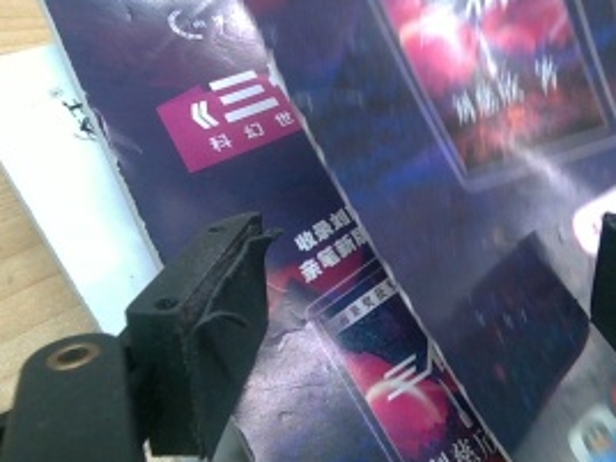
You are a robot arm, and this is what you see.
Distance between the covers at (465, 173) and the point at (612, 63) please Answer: ~4.7 cm
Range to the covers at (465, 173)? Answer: ~10.5 cm
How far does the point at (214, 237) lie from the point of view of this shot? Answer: ~8.6 cm
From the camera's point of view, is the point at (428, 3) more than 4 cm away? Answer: Yes
